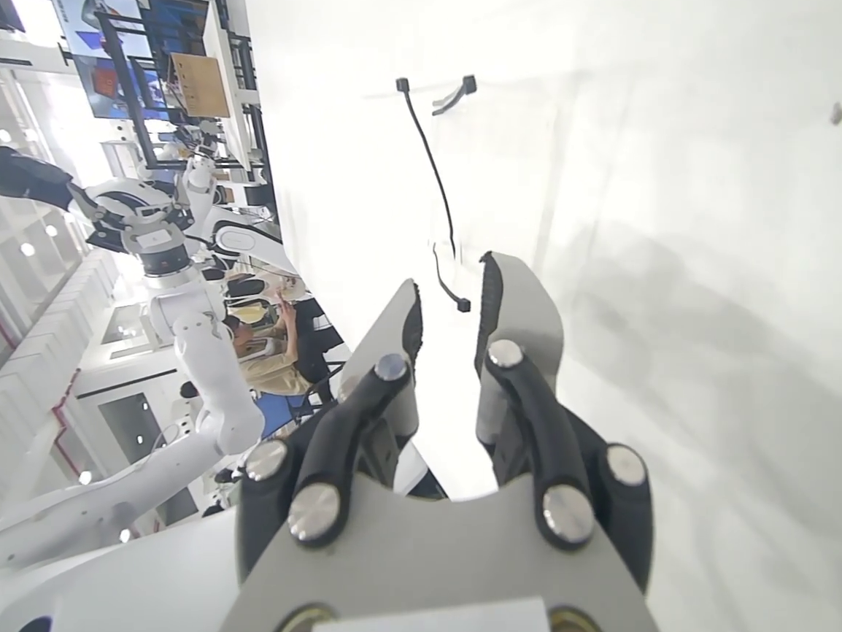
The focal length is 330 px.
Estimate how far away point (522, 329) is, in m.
0.094
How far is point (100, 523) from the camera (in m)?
0.508
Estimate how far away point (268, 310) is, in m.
2.551
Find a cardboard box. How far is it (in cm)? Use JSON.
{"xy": [196, 72], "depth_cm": 133.0}
